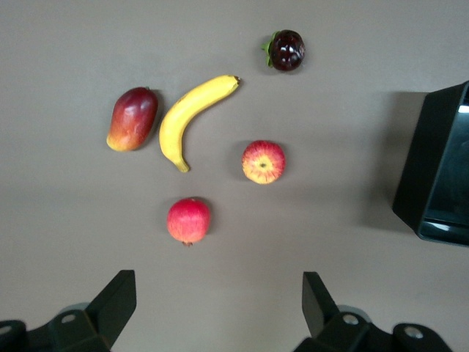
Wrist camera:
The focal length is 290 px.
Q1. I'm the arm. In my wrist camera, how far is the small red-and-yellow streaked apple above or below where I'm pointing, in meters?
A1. up 0.063 meters

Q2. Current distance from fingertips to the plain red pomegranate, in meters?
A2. about 0.334 meters

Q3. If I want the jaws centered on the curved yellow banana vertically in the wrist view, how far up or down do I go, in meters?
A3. up 0.137 meters

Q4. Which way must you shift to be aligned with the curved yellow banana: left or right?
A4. left

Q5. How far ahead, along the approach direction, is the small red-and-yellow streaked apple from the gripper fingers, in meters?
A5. about 0.304 meters

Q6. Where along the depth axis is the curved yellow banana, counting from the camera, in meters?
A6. about 0.481 meters

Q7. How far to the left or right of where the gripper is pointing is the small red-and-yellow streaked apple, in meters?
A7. right 0.053 meters

